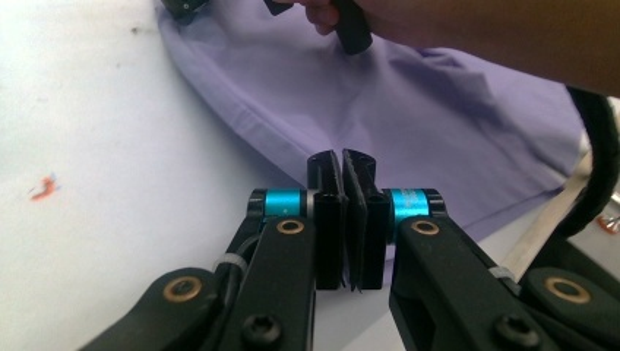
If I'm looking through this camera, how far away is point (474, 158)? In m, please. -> 0.223 m
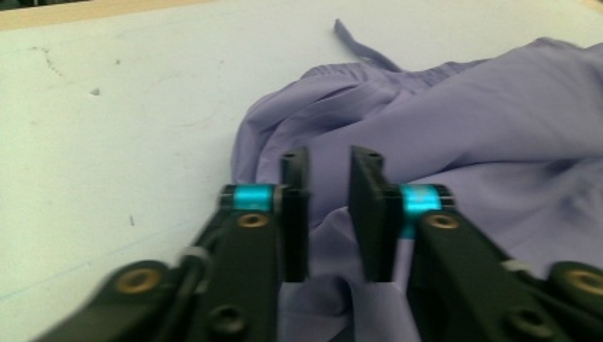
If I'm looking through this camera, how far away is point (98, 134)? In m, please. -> 0.174 m
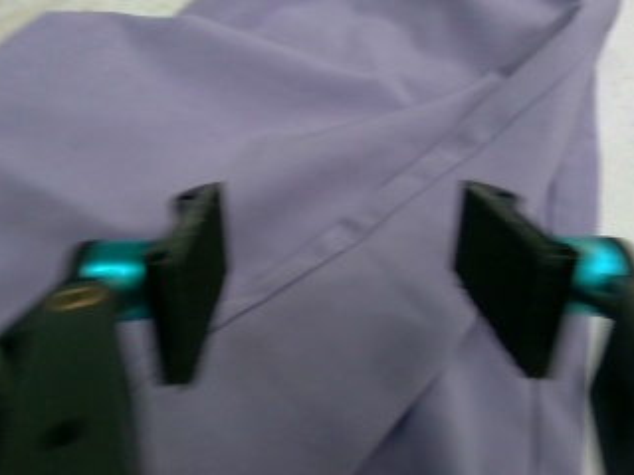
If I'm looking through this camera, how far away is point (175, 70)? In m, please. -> 0.194 m
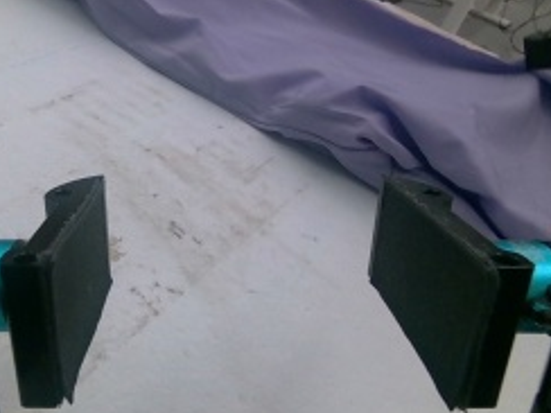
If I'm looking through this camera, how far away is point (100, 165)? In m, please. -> 0.208 m
